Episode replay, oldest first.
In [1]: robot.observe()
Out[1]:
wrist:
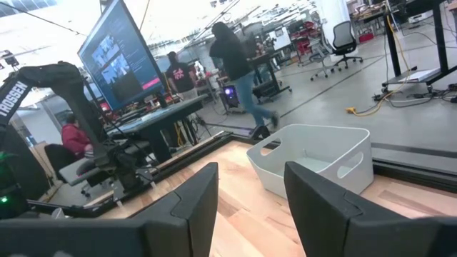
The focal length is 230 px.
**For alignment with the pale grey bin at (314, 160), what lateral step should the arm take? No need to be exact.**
7 inches right

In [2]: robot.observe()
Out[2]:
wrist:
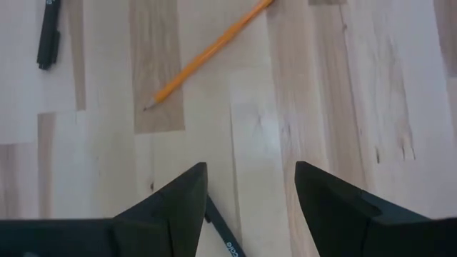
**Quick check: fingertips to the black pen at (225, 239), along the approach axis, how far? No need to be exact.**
2 inches

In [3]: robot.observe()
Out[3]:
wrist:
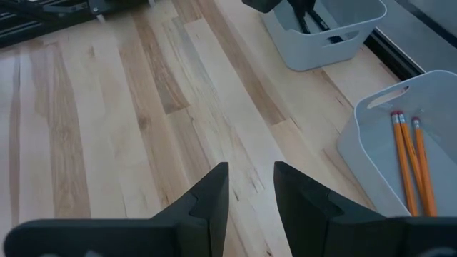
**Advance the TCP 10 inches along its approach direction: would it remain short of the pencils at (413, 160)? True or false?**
False

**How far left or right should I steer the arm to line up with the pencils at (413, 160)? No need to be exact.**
9 inches right

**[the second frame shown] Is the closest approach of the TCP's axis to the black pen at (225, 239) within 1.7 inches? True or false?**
False

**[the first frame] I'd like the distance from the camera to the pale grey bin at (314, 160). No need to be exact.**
19 inches

